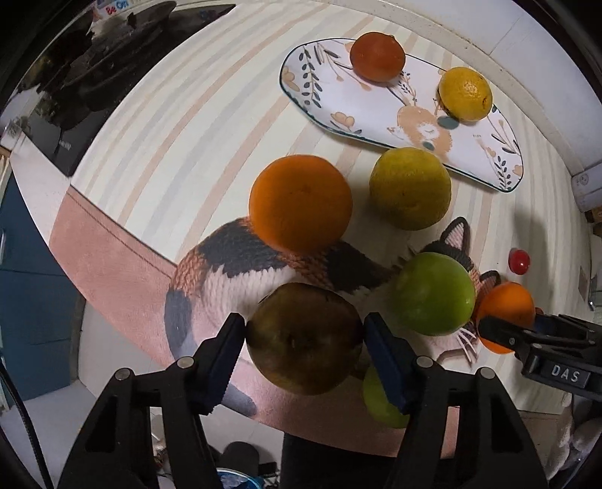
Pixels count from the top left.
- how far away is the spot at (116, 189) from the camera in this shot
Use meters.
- Roughly 0.169m.
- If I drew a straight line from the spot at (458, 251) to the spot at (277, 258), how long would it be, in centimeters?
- 15.6cm or so.
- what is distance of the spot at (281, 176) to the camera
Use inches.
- It's about 4.8in away.
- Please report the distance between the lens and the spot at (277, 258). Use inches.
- It's about 6.5in away.
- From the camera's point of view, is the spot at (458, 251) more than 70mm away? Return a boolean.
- True
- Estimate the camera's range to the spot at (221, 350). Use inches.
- Roughly 3.3in.
